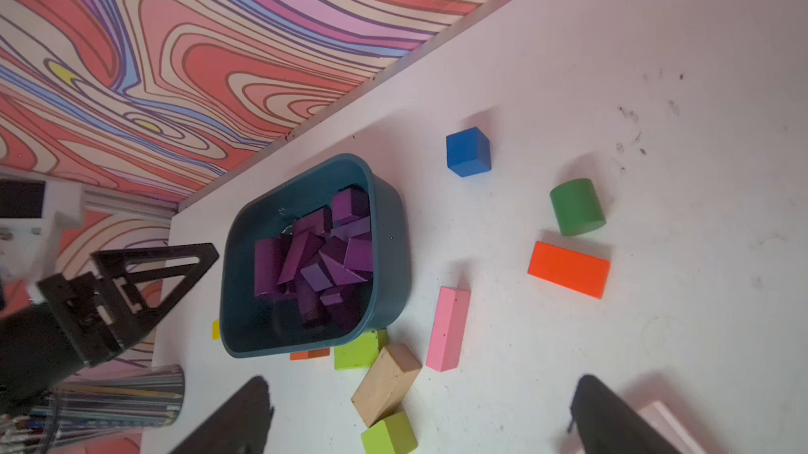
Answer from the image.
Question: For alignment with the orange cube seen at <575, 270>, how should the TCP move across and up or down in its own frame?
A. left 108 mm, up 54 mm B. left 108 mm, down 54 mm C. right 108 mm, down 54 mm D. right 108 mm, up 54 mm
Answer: C

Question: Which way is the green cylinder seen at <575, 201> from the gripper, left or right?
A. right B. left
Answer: A

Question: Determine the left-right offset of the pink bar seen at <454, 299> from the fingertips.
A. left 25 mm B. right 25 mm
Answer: B

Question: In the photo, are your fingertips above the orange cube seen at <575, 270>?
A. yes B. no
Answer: B

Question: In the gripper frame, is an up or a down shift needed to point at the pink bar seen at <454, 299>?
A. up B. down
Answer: B

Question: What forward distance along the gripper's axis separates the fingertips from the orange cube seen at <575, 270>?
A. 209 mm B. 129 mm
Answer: B

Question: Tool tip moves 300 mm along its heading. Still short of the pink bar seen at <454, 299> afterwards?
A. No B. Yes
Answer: A

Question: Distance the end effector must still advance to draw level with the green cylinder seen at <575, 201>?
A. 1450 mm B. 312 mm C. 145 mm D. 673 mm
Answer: C

